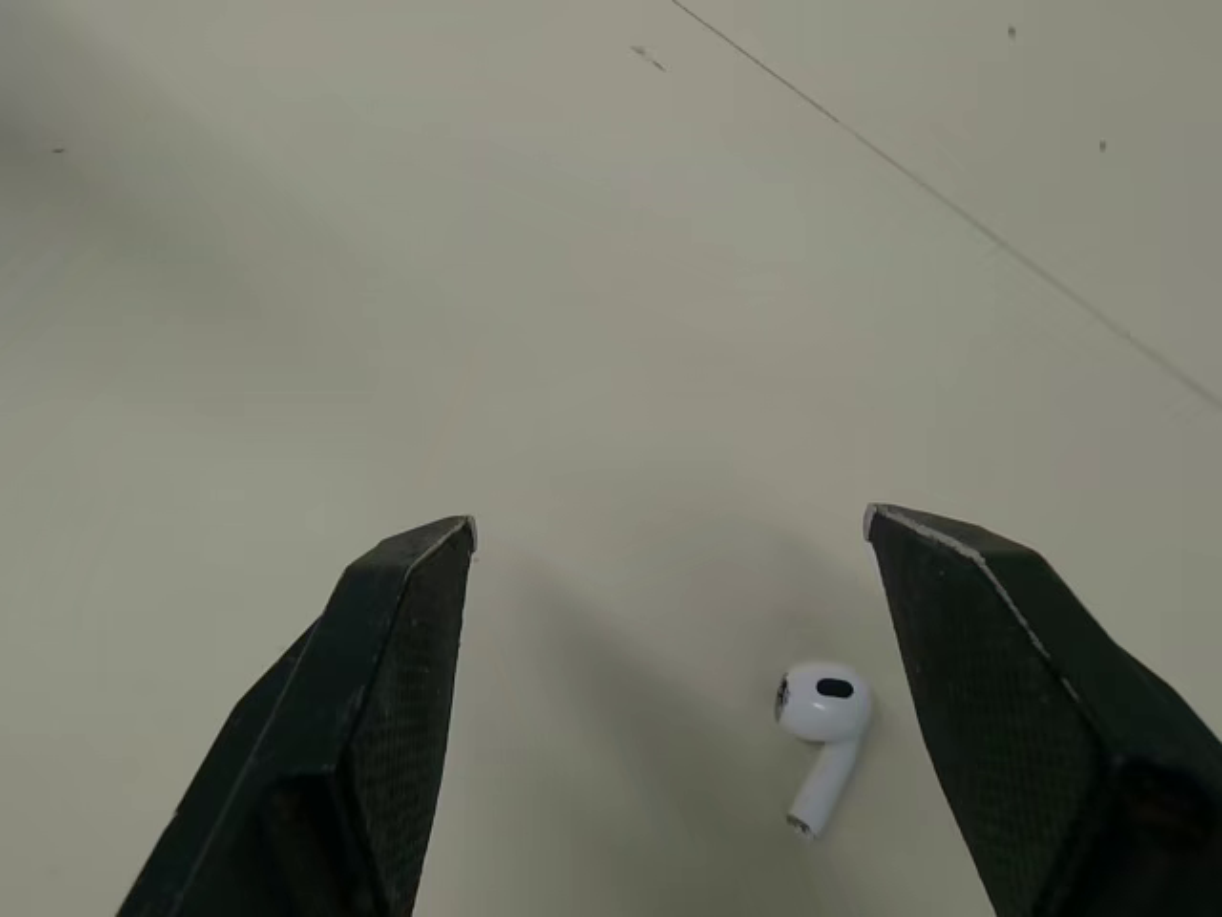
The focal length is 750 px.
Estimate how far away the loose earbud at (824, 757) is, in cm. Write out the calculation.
Physical span ≈ 2.8 cm
Opposite edges: (824, 661), (824, 826)
Apparent span = 826 - 661 = 165 px
Distance = focal length × physical span / apparent span = 750 × 2.8 / 165 = 12.7 cm
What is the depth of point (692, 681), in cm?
13.7
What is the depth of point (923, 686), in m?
0.087
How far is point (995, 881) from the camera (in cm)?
7.1
